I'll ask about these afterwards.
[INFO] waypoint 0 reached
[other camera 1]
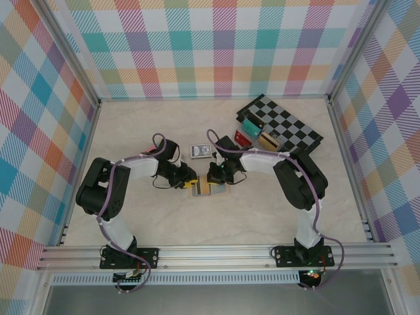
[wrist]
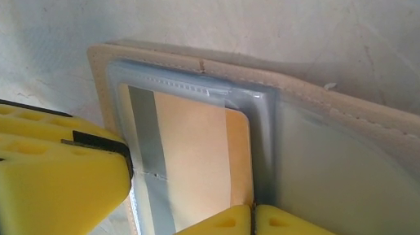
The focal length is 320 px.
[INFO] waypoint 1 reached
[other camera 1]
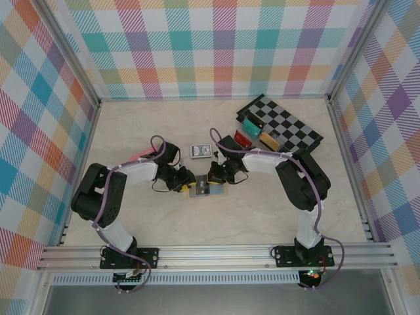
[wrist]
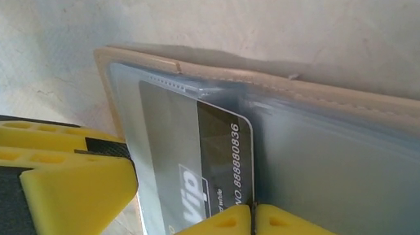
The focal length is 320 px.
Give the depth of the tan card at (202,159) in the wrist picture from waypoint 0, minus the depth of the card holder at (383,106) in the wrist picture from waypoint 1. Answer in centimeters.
3.4
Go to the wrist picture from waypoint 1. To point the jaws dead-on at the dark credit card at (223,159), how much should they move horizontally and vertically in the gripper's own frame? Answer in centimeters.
left: 1.0 / up: 1.1
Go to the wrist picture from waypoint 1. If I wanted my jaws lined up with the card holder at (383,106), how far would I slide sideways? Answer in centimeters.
right: 3.0
